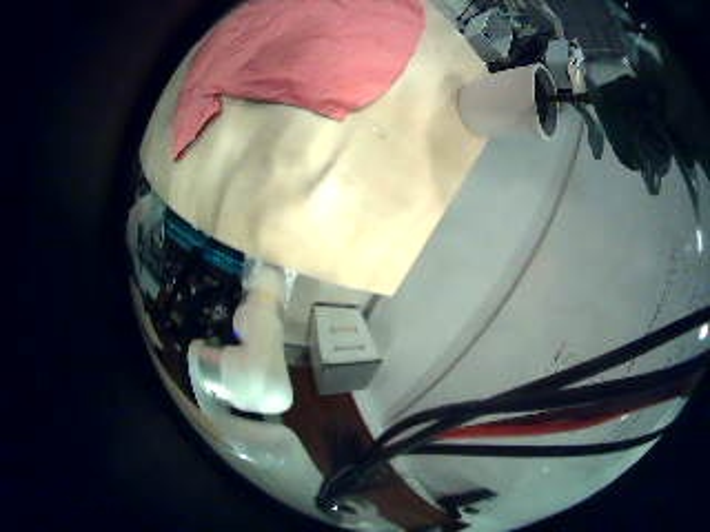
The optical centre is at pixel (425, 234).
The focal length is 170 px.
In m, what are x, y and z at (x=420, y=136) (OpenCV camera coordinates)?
(-0.013, -0.230, 0.355)

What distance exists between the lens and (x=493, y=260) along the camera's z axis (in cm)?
77.3

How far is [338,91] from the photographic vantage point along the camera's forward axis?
0.217 m

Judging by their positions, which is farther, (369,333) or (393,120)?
(369,333)

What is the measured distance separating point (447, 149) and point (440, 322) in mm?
821

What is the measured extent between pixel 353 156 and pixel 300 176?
11.1 cm

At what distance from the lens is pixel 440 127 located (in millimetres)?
371

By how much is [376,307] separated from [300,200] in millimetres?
1136

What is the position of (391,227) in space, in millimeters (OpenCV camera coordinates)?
(-85, -18, 407)

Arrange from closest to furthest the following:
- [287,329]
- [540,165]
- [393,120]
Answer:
[393,120]
[540,165]
[287,329]

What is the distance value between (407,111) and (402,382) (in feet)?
4.293

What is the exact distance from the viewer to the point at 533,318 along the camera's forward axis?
1.858 ft

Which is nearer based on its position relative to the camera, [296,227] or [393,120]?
[296,227]

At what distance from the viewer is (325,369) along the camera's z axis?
67.6 cm

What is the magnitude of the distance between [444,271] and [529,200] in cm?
59.0

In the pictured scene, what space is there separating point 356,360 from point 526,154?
161.3 cm

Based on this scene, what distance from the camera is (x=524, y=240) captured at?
0.704 metres

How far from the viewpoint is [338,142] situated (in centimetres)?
27.1

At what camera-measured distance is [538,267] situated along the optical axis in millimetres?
626

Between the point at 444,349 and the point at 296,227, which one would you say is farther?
the point at 444,349

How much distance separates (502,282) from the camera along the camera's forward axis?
71.0cm

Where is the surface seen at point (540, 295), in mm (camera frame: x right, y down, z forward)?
(475, 257, 582)

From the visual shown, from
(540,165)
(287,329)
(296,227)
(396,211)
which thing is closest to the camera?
(296,227)
